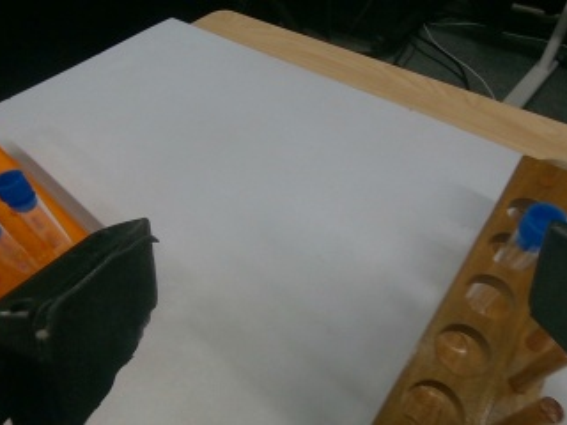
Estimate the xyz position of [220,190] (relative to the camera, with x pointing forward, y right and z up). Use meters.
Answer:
(0.350, -0.056, 0.020)

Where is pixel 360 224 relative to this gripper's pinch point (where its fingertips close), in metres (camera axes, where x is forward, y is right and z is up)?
(0.200, 0.049, -0.003)

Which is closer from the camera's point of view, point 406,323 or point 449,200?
point 406,323

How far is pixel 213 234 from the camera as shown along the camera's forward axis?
319 millimetres

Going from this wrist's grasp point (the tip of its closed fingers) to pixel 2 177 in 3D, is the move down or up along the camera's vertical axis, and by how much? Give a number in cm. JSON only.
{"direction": "up", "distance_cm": 2.5}

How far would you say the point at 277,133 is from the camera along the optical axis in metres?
0.39

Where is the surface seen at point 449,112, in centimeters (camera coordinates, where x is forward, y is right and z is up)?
(42.3, 18.6, 11.3)

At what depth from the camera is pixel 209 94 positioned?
1.470 ft

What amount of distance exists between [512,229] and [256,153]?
0.24m

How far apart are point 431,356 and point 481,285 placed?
0.05 meters

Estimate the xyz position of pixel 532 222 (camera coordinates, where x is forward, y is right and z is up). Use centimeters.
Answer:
(15.5, 10.4, -0.4)

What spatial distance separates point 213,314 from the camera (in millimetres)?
273

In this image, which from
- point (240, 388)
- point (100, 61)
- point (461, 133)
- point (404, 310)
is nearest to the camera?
point (240, 388)

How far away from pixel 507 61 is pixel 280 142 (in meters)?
1.59

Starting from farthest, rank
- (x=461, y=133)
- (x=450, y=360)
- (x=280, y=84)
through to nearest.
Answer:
(x=280, y=84) > (x=461, y=133) > (x=450, y=360)

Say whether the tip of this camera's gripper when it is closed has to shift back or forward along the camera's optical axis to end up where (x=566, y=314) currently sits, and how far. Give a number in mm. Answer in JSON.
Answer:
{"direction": "back", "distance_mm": 38}

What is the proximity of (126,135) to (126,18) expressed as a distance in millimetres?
722

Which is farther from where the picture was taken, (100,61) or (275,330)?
(100,61)

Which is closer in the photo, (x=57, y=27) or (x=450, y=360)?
(x=450, y=360)

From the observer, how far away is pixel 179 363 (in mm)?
253

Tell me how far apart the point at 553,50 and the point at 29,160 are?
5.560ft

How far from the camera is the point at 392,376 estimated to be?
9.25 inches

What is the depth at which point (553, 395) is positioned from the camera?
218mm

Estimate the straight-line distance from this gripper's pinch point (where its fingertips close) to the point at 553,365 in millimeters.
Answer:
147

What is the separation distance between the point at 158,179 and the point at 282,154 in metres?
0.12

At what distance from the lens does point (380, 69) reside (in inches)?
19.17

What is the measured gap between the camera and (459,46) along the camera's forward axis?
164.9 centimetres
